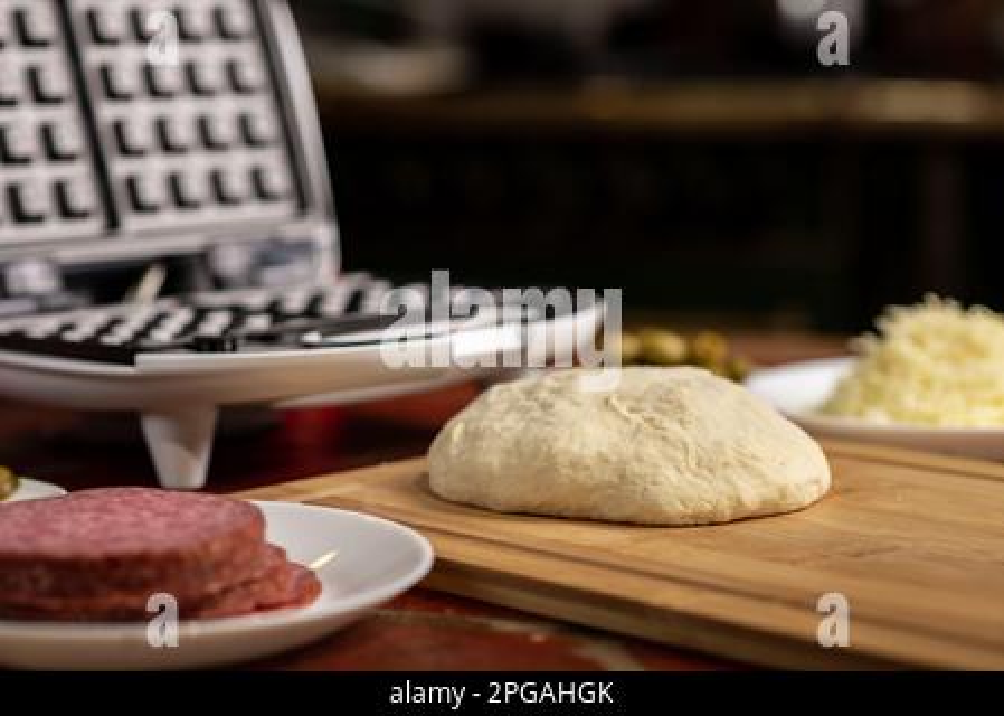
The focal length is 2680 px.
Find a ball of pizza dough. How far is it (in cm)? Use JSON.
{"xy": [627, 448], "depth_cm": 101.2}
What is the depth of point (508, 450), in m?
1.025
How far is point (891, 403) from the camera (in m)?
1.205
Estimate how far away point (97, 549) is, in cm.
85.0
